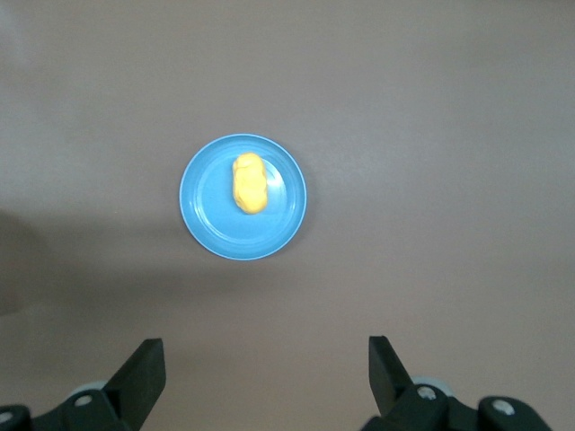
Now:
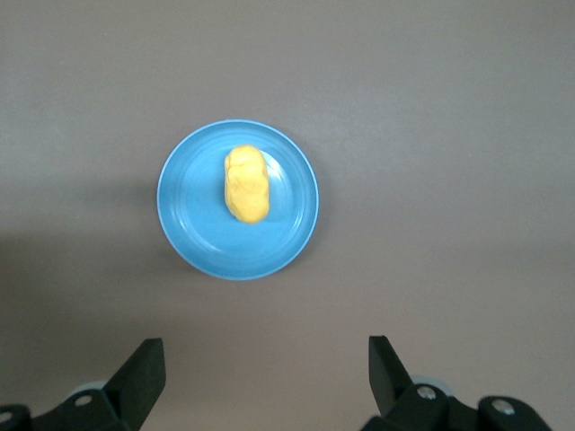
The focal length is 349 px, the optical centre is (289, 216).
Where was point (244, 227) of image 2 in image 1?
[247, 217]
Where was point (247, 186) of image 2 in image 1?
[250, 183]
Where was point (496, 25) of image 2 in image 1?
[440, 61]
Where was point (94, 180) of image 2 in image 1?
[129, 182]
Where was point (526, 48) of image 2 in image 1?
[464, 78]
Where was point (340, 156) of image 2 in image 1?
[323, 162]
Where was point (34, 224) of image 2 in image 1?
[80, 217]
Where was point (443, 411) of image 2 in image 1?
on the gripper
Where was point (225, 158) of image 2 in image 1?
[234, 162]
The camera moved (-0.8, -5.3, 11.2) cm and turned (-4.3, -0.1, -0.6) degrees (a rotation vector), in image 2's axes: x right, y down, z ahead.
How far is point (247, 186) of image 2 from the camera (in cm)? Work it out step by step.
Match in image 1: (250, 183)
Lens distortion: small
With the camera's turn undone = (250, 183) rotated by (4.3, 0.1, 0.6) degrees = (251, 156)
Parallax in y = 156 - 186 = -30 px
Pixels from centre = 156 - 216 = -60 px
Depth = (focal length × move down - pixels from centre × move ahead) / parallax = (349 × (-5.3) - (-60) × 11.2) / (-30) = (-1849.7 - (-672)) / (-30) = -1177.7 / (-30) = 39.3 cm
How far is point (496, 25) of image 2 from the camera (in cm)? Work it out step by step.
Match in image 1: (440, 61)
Lens distortion: small
With the camera's turn undone = (440, 61) rotated by (4.3, 0.1, 0.6) degrees = (448, 30)
Parallax in x = 448 - 496 = -48 px
Pixels from centre = 448 - 289 = 159 px
Depth = (focal length × move right - pixels from centre × move ahead) / parallax = (349 × (-0.8) - 159 × 11.2) / (-48) = (-279.2 - 1780.8) / (-48) = -2060 / (-48) = 42.9 cm
